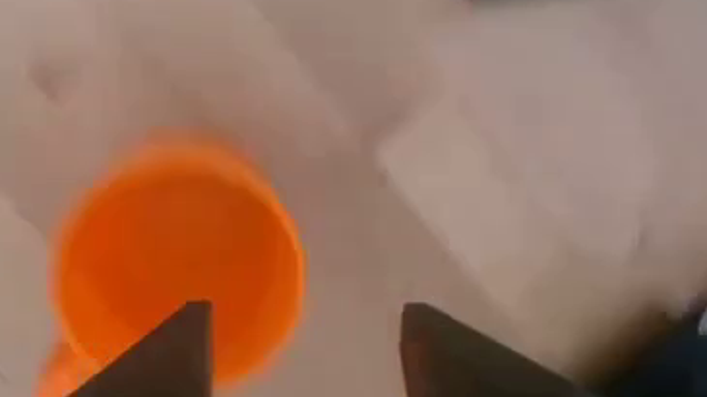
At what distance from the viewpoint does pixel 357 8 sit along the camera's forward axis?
0.312 m

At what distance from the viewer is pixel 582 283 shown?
0.374 m

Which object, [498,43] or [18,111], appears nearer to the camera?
[18,111]

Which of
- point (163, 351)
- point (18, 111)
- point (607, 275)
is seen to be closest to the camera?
point (163, 351)

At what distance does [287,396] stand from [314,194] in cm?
11.7

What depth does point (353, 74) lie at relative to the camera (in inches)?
12.53

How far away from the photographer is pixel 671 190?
1.219 ft

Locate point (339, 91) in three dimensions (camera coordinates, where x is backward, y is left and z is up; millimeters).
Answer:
(-319, 8, 53)

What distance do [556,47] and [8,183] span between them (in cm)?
28.2

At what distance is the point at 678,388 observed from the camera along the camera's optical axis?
362mm

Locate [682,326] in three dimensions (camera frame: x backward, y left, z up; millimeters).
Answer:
(-393, -189, -75)

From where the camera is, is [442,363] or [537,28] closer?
[442,363]

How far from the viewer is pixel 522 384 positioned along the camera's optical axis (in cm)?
7.7

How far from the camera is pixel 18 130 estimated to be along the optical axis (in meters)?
0.287

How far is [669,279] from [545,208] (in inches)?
3.56

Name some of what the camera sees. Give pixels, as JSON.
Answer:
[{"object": "red-orange mug", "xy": [179, 262]}]

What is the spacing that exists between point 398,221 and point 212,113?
0.369ft

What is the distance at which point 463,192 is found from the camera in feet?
1.133
